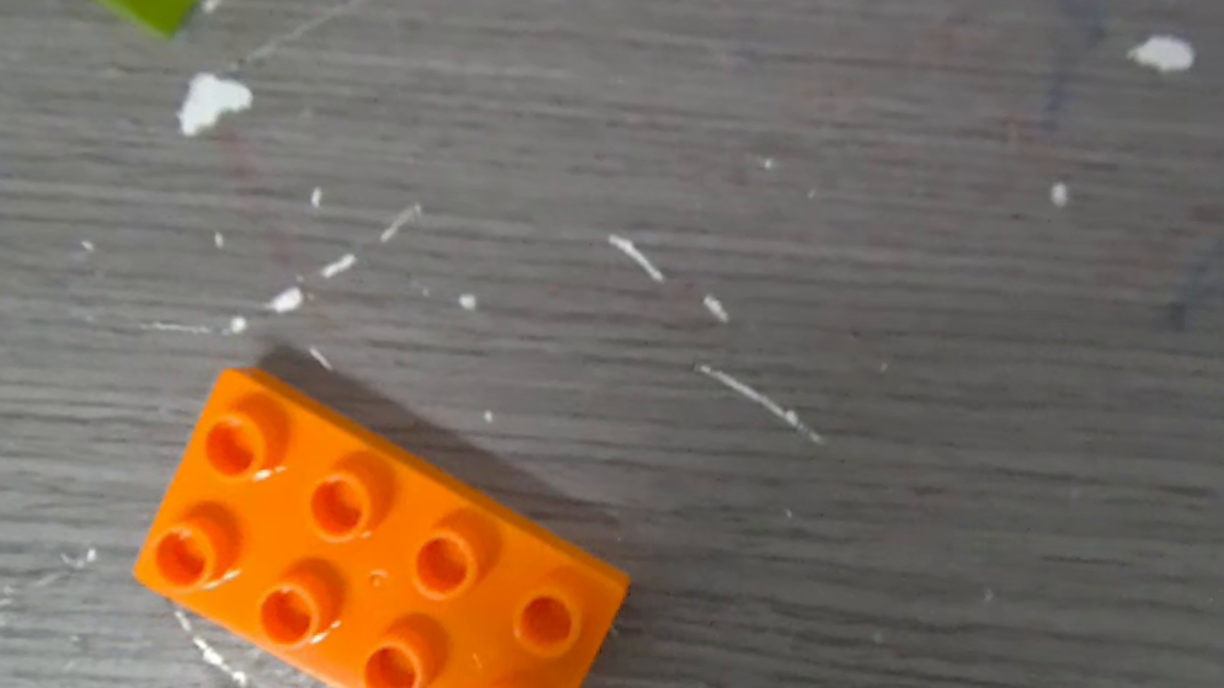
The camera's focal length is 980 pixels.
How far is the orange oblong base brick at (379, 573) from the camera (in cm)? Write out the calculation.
True span ≈ 6.1 cm
Edge pixels: (181, 467), (582, 683)
Apparent span = √((582 − 181)² + (683 − 467)²) = 455 px
Distance from the camera = focal length × true span ÷ apparent span = 980 × 6.1 ÷ 455 = 13.1 cm
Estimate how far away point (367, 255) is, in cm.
14.0
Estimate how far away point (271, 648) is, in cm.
13.2
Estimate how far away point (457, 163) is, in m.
0.139
